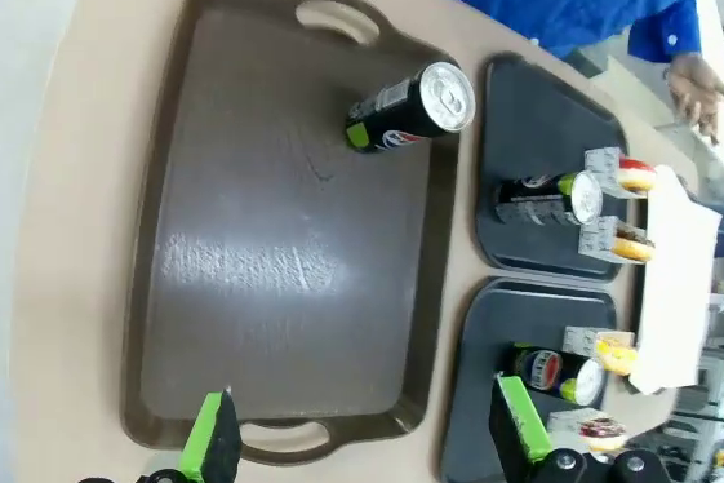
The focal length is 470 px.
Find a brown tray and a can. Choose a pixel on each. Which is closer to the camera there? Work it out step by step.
Brown tray: pixel (289, 265), depth ≈ 39.5 cm
Can: pixel (430, 105), depth ≈ 31.6 cm
Compare the depths: 31.6 < 39.5
Closer to the camera: can
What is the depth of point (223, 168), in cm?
36.6
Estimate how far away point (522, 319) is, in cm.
54.0
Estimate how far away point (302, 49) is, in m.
0.40
